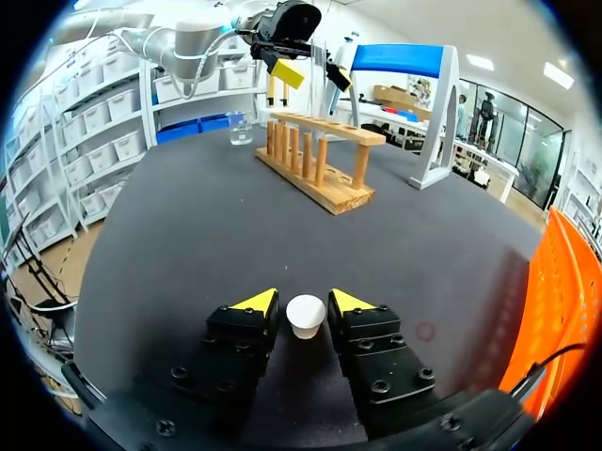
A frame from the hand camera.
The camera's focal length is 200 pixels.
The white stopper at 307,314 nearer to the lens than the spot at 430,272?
yes
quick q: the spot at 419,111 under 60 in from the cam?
no
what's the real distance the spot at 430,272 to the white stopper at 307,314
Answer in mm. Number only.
123
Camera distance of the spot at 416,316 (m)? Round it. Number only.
0.12
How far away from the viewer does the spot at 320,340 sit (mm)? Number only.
107
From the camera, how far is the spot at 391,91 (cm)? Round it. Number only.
258
